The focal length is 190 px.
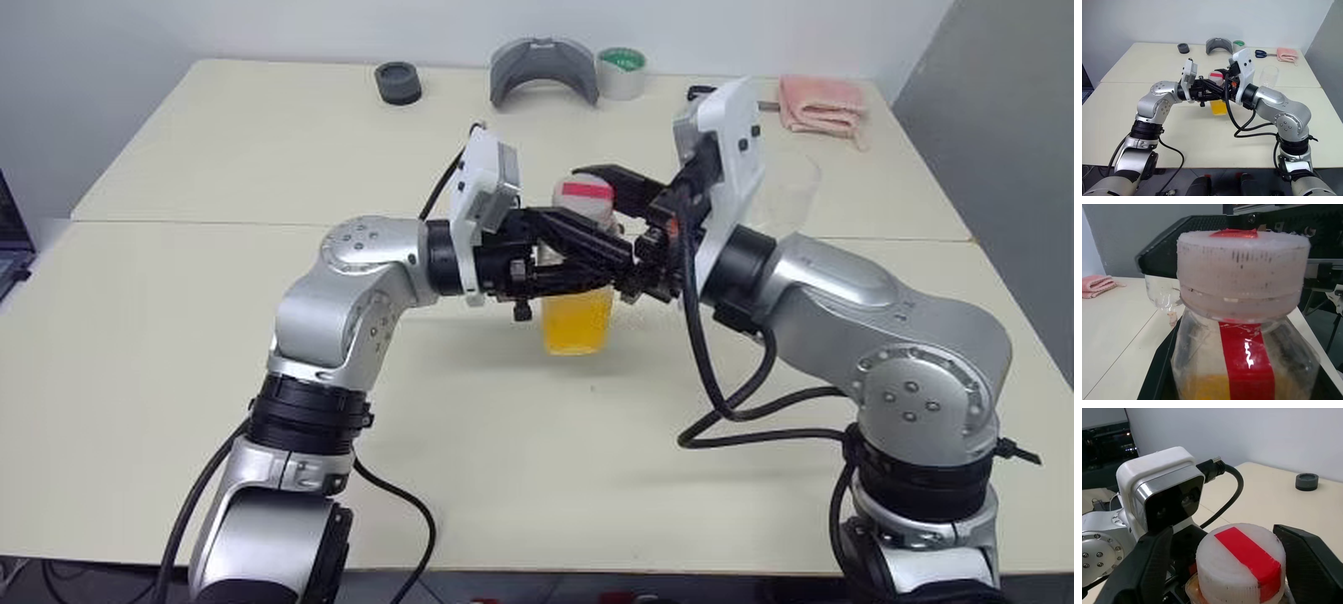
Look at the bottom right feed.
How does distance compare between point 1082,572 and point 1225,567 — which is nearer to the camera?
point 1225,567

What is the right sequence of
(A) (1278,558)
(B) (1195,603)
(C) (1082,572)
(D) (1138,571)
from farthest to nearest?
(C) (1082,572), (B) (1195,603), (A) (1278,558), (D) (1138,571)

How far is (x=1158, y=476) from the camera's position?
0.11 metres

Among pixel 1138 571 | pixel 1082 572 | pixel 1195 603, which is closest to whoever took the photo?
pixel 1138 571

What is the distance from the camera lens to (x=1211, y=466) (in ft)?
0.48

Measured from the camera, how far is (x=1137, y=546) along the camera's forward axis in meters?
0.07

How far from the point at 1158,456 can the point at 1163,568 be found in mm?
74

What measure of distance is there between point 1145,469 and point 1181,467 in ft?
0.07

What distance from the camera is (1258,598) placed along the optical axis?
78mm

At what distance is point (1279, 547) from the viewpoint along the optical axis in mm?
85

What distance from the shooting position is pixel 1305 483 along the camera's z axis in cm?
58.6

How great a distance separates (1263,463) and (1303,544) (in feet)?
2.63

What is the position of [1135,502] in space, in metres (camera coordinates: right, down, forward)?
(-0.046, -0.002, 0.112)

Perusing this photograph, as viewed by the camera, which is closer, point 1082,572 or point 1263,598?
point 1263,598

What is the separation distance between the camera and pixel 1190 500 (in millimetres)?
133

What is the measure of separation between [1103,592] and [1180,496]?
7.6 cm

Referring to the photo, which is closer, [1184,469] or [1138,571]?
[1138,571]

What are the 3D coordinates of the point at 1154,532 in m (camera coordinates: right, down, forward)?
(-0.027, 0.012, 0.086)

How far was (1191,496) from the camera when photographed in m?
0.13

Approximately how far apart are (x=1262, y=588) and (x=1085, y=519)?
0.655 ft

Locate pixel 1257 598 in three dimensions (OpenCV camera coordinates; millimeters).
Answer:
(19, 38, 78)

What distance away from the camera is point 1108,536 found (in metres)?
0.18

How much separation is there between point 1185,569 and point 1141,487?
6.7 cm
